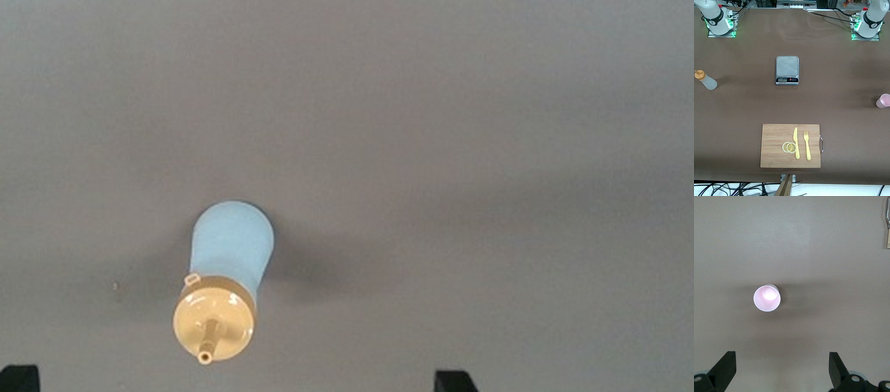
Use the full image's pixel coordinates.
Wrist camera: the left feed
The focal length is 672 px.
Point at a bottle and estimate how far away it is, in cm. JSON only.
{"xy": [225, 280], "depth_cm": 45.2}
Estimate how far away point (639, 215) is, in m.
0.589
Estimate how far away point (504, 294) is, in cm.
60.7
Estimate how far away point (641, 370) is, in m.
0.623
